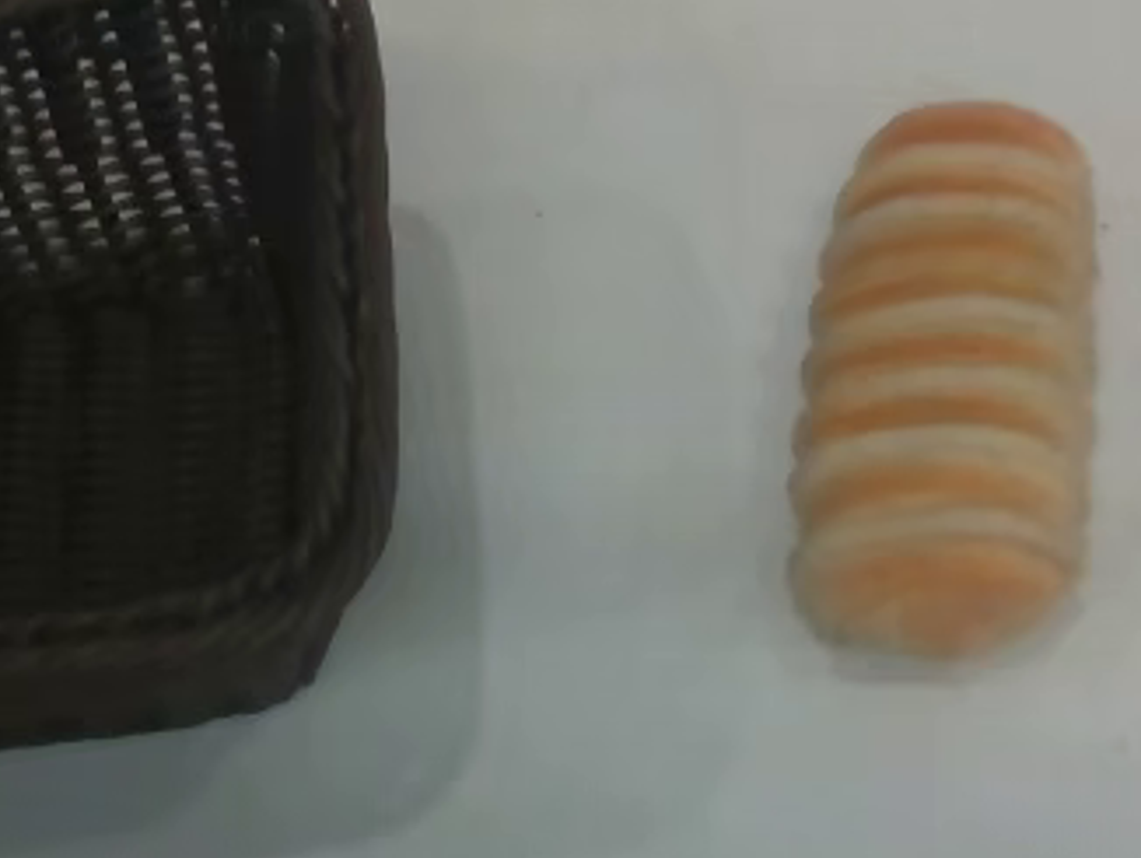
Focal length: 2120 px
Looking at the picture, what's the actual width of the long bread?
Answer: 6.3 cm
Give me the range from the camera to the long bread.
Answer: 47.4 cm
